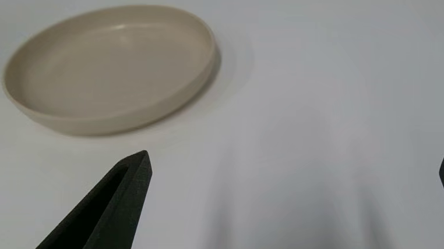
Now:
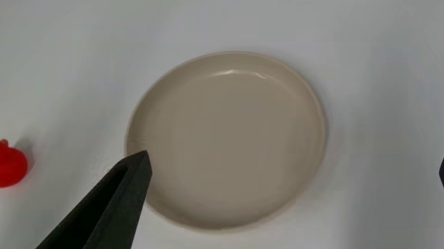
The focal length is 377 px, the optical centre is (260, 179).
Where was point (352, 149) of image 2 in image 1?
[245, 64]
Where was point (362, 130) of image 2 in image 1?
[252, 51]
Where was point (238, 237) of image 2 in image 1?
[138, 142]
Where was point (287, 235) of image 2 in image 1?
[193, 131]
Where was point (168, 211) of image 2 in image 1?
[50, 124]
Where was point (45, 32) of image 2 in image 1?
out of view
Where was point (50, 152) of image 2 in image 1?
out of view
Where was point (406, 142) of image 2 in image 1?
[294, 52]
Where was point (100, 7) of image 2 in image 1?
out of view
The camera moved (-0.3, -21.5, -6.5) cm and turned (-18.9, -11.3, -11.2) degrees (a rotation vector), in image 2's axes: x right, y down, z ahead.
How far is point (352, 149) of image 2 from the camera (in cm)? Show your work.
Match in image 1: (245, 64)
Lens distortion: small
Without the rotation = (245, 64) rotated by (18.9, 11.3, 11.2) degrees = (366, -90)
Disparity in y = -90 - 149 = -239 px
Pixels from centre = -90 - 179 = -269 px
Depth = (focal length × move down - pixels from centre × move ahead) / disparity = (377 × (-21.5) - (-269) × (-6.5)) / (-239) = (-8105.5 - 1748.5) / (-239) = -9854 / (-239) = 41.2 cm
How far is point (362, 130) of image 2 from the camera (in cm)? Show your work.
Match in image 1: (252, 51)
Lens distortion: small
Without the rotation = (252, 51) rotated by (18.9, 11.3, 11.2) degrees = (378, -108)
Disparity in y = -108 - 130 = -238 px
Pixels from centre = -108 - 179 = -287 px
Depth = (focal length × move down - pixels from centre × move ahead) / disparity = (377 × (-21.5) - (-287) × (-6.5)) / (-238) = (-8105.5 - 1865.5) / (-238) = -9971 / (-238) = 41.9 cm
